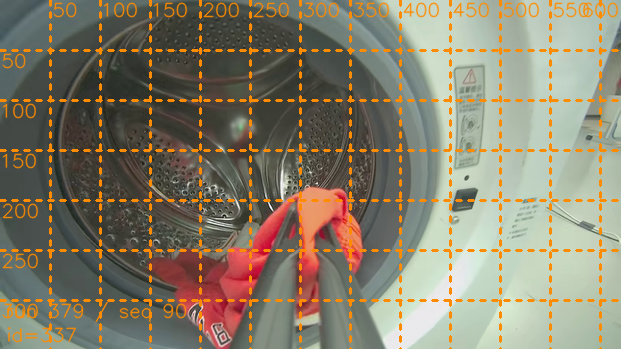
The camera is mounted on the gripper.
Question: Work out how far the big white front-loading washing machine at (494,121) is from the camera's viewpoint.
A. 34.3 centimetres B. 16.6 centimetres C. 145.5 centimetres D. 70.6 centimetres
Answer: B.

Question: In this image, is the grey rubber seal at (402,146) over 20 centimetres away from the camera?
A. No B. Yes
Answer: A.

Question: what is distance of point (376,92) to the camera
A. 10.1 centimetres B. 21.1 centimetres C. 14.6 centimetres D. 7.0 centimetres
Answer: C.

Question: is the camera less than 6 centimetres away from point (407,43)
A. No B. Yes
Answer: A.

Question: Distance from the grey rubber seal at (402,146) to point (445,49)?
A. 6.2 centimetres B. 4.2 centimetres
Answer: A.

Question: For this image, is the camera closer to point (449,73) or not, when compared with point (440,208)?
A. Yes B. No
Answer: A.

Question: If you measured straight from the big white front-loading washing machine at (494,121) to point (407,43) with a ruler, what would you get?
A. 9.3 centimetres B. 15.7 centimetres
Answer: A.

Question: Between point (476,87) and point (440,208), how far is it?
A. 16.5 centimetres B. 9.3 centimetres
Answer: B.

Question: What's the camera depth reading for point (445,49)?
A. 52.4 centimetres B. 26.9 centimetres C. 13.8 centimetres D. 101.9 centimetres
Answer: C.

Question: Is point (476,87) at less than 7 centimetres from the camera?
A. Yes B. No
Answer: B.

